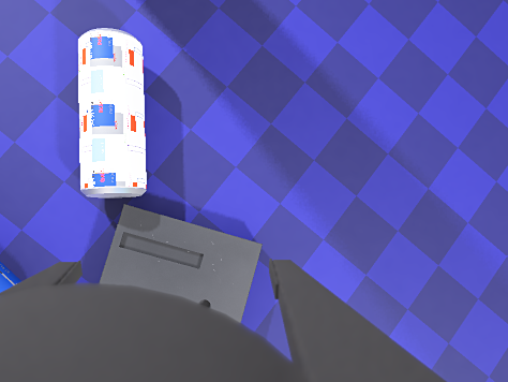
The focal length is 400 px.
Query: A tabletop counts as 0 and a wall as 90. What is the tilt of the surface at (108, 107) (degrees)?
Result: 3 degrees
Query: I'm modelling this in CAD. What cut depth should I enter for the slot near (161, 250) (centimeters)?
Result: 0.3 centimetres
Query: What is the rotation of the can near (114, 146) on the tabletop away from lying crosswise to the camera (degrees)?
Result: 87 degrees
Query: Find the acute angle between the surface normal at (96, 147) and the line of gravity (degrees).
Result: 20 degrees
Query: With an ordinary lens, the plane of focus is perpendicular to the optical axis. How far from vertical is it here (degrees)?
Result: 78 degrees
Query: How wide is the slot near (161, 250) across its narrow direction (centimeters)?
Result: 1.3 centimetres
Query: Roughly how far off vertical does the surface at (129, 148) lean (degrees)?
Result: 53 degrees
